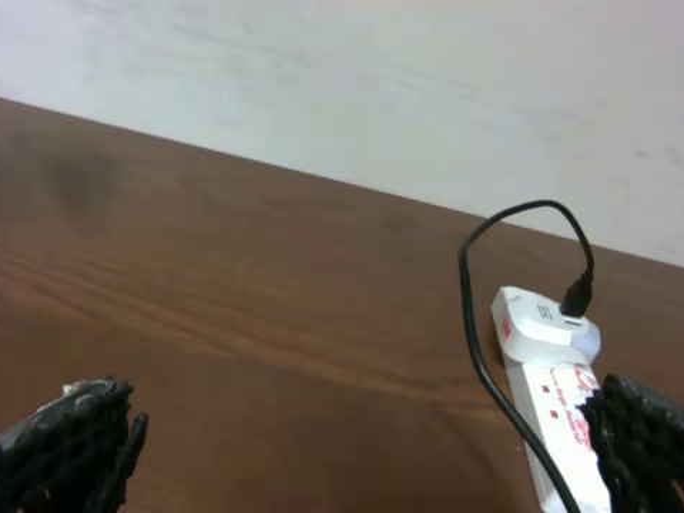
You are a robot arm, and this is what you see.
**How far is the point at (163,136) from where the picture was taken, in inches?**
about 24.6in

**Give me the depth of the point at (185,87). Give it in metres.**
about 0.589m

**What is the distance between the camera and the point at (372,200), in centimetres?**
about 57.2cm

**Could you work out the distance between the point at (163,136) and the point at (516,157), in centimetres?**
about 46.6cm

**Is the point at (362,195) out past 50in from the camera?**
no

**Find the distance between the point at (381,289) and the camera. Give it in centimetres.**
about 41.6cm

